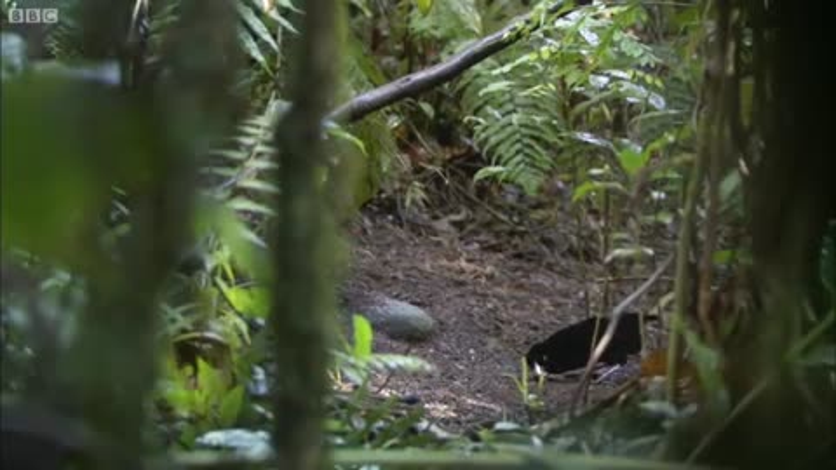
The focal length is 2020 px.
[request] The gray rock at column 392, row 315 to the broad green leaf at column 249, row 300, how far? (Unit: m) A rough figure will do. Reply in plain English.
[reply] Estimated: 1.8 m.
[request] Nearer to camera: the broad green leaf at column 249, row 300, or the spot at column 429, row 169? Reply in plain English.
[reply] Should be the broad green leaf at column 249, row 300.
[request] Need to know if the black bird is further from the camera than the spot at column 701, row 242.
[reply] yep
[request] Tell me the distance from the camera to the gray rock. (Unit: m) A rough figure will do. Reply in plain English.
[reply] Around 4.7 m.
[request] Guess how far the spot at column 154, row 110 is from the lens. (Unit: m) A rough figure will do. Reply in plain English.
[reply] I'd estimate 2.4 m.
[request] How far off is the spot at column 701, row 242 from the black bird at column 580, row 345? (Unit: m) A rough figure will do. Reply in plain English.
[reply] Roughly 1.5 m.
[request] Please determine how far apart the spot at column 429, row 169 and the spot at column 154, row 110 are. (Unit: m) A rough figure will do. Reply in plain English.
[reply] Somewhere around 3.4 m.
